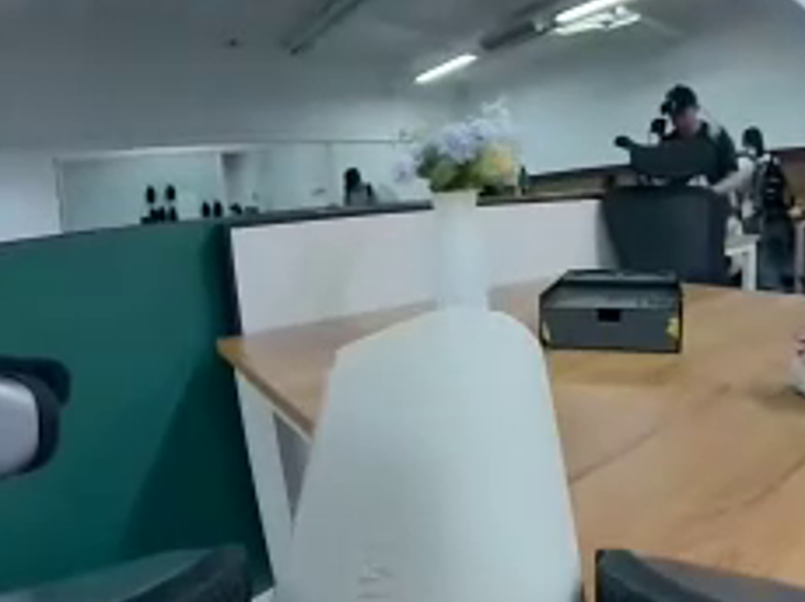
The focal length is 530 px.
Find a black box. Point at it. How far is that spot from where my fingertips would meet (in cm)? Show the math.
Where the fingertips would meet: pixel (386, 544), depth ~ 10.7 cm
Black box: pixel (635, 313), depth ~ 69.4 cm
Ahead = object depth - fingertip depth = 69.4 - 10.7 = 58.7 cm
Right of the fingertips ~ 30.2 cm
Down from the fingertips ~ -2.8 cm
Distance = sqrt(ahead**2 + right**2 + down**2) = sqrt(58.7**2 + 30.2**2 + (-2.8)**2) = 66.1 cm
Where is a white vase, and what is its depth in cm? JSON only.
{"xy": [463, 281], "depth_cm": 83.0}
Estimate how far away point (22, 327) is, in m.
0.772
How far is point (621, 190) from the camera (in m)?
1.503
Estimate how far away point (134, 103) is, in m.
5.179
